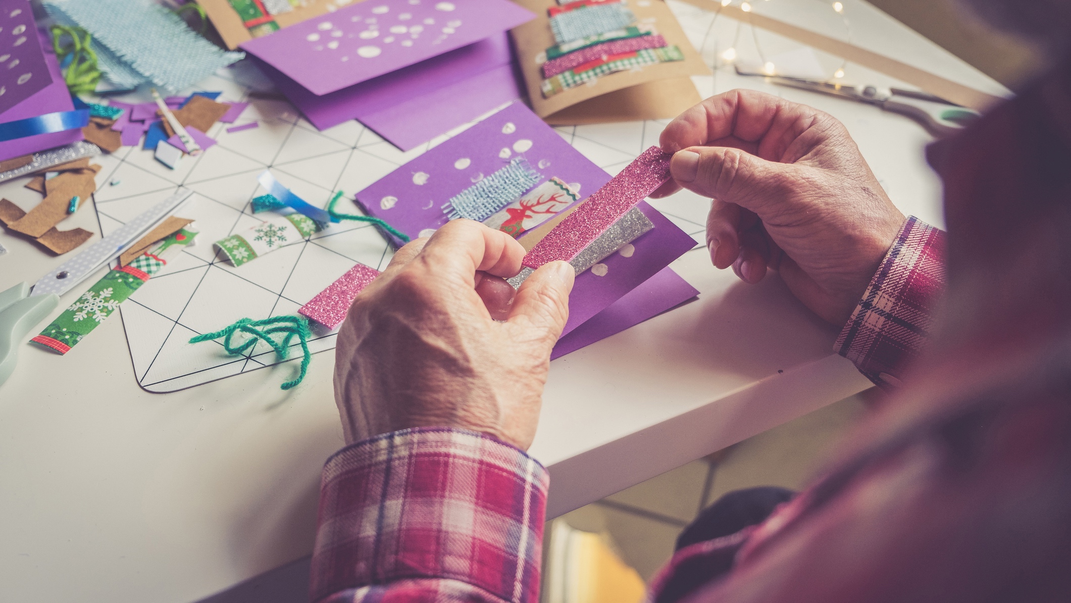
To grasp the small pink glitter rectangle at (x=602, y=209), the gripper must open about 20 millimeters.
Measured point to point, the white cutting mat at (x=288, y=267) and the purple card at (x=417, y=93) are 178 millimeters apart.
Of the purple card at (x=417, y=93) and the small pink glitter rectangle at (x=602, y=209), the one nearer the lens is the small pink glitter rectangle.
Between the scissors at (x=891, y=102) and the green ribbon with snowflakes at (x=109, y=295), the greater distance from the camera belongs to the scissors.
